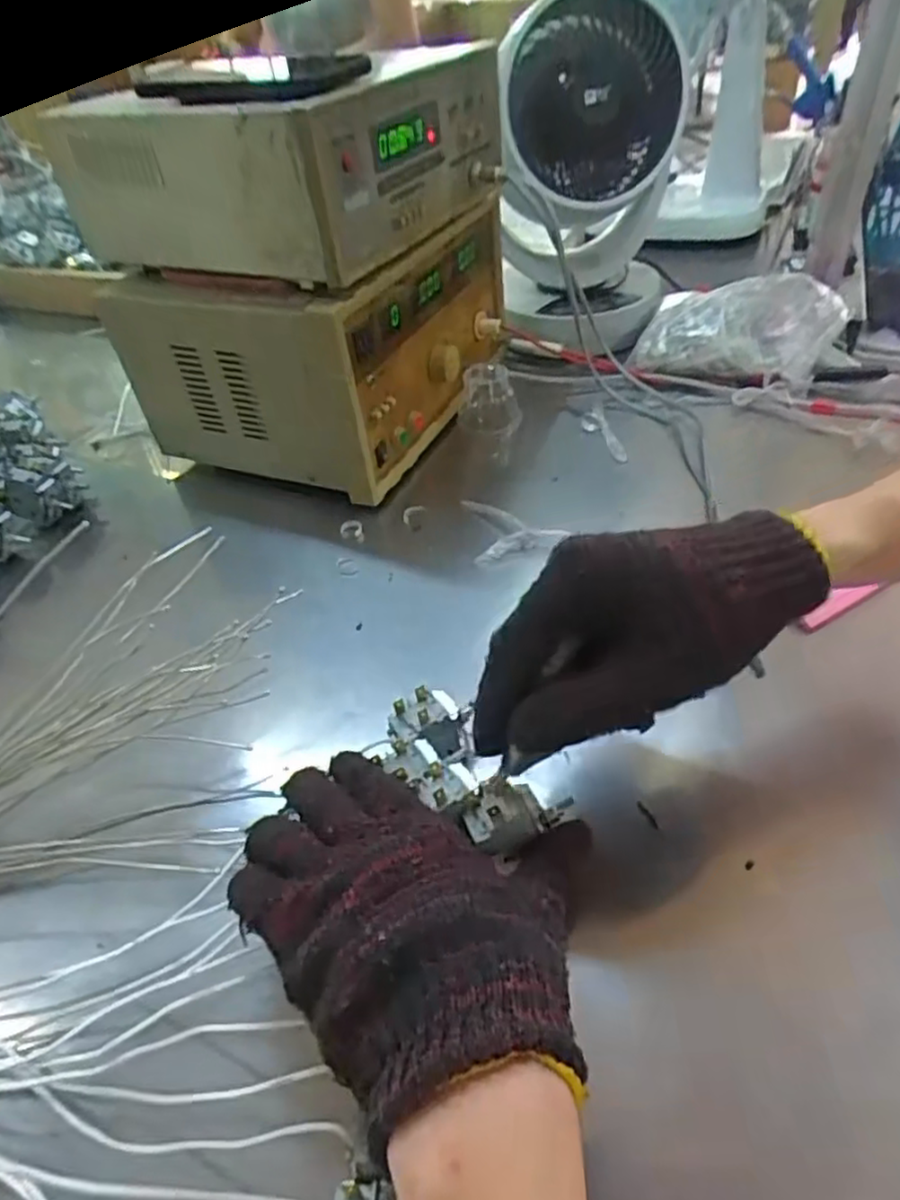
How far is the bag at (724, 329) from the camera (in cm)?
70.9
